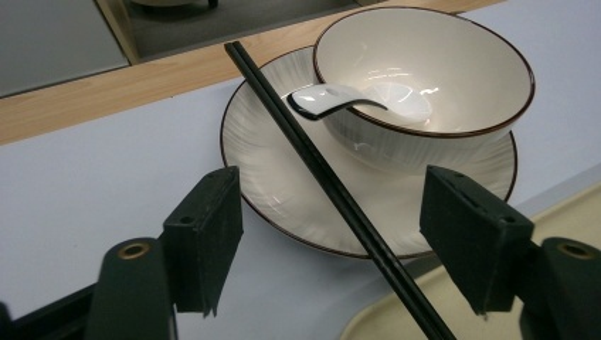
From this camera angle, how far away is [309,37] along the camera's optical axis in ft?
1.120

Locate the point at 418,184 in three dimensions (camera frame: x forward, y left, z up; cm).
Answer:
(19.0, -7.4, -1.0)

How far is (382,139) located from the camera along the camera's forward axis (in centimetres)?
14.1

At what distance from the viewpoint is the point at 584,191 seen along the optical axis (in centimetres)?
17.9

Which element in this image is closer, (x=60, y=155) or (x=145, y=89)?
(x=60, y=155)

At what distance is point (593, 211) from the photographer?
0.603 ft

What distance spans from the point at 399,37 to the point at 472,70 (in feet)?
0.162

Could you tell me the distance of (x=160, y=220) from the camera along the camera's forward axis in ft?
0.618

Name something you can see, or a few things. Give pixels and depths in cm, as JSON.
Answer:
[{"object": "plate", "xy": [270, 184], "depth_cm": 19.0}, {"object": "black chopsticks", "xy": [333, 191], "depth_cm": 15.4}, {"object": "white spoon", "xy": [333, 99], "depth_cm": 12.5}, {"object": "bowl", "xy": [425, 78], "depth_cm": 20.2}]

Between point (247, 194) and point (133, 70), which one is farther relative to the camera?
point (133, 70)

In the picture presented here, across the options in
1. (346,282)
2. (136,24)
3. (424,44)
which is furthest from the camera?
(136,24)

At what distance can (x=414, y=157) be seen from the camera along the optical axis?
14.4 cm

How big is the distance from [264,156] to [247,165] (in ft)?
0.056

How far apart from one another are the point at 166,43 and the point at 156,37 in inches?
2.88

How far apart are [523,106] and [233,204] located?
140mm

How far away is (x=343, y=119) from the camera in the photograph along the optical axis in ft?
0.480

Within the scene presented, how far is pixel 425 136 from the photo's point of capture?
5.17 inches

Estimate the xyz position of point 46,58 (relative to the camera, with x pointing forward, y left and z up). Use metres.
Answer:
(1.008, 0.839, 0.367)
